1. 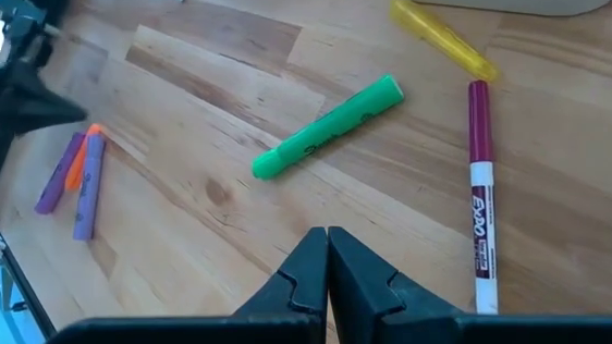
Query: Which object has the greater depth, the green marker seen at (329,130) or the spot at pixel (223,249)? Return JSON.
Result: {"estimate": "spot at pixel (223,249)"}
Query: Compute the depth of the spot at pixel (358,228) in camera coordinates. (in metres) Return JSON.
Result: {"estimate_m": 0.234}
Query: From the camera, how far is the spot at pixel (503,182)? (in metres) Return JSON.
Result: {"estimate_m": 0.196}
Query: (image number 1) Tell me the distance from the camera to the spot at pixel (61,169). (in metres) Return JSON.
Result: {"estimate_m": 0.422}
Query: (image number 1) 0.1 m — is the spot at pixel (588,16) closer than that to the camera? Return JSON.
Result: {"estimate": false}
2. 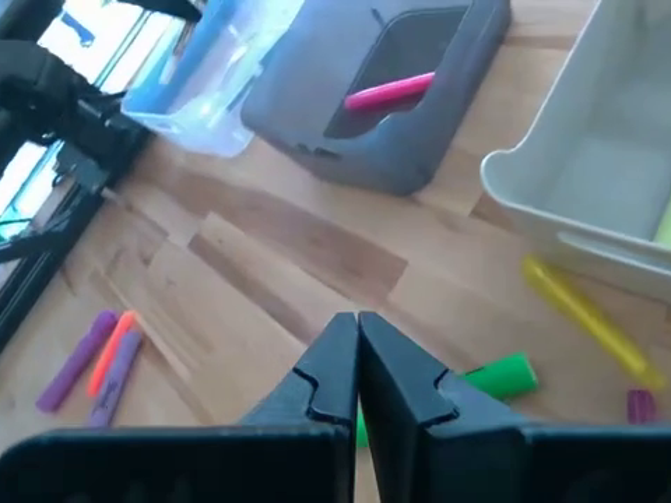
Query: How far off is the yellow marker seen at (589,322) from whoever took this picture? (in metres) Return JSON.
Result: {"estimate_m": 0.231}
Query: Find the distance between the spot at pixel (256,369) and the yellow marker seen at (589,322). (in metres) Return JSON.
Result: {"estimate_m": 0.223}
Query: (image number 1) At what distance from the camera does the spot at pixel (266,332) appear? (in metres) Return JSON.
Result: {"estimate_m": 0.034}
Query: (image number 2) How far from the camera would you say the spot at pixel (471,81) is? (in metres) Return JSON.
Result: {"estimate_m": 0.326}
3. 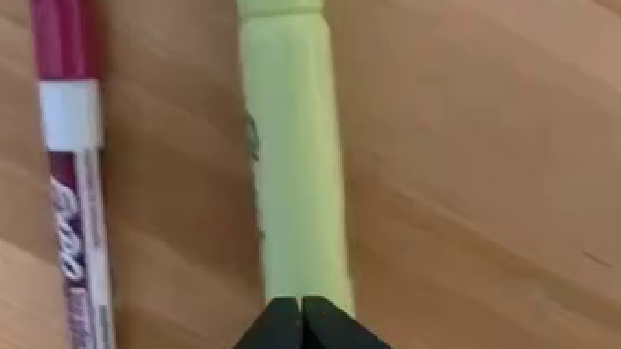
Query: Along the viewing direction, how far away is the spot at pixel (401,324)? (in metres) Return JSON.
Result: {"estimate_m": 0.137}
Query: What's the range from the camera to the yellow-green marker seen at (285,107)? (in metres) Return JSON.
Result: {"estimate_m": 0.114}
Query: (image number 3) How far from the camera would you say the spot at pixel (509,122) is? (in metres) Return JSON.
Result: {"estimate_m": 0.130}
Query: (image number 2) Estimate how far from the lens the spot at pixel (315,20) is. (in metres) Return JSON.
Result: {"estimate_m": 0.370}
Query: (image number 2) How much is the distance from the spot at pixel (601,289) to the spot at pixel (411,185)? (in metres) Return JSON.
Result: {"estimate_m": 0.135}
